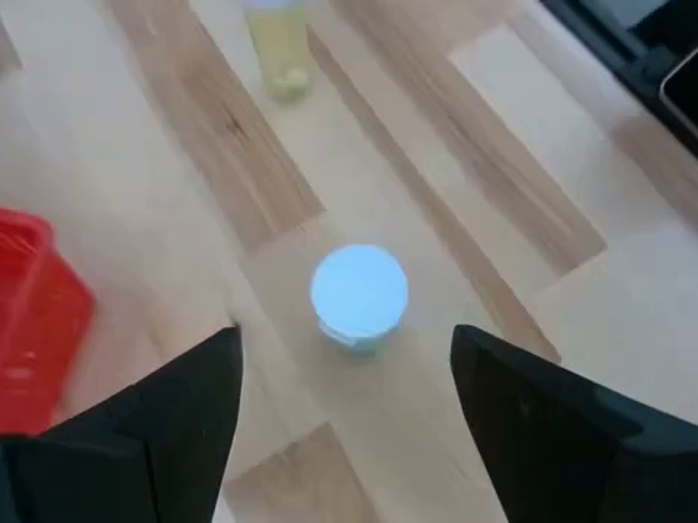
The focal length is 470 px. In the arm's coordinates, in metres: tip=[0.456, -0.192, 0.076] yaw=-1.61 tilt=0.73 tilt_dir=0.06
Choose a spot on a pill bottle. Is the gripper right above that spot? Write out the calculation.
Pill bottle: pixel (359, 295)
Spot straight below the gripper: (355, 389)
Error right in the picture ≈ 0.002 m
Error up in the picture ≈ 0.016 m
Picture right, in the arm's axes = (cos(yaw), sin(yaw)) = (cos(-1.61), sin(-1.61)) = (-0.039, -0.999)
Picture up, in the arm's axes = (-sin(yaw), cos(yaw)) = (0.999, -0.039)
Move = error right · picture right + error up · picture up = 0.002 · (-0.039, -0.999) + 0.016 · (0.999, -0.039) = (0.016, -0.003) m
Target = tip + move = (0.456, -0.192) + (0.016, -0.003) = (0.472, -0.195) m
Distance to move = √(0.016² + (-0.003)²) = 0.016 m
Lined up (within 0.02 m)? 0.016 < 0.02, so yes
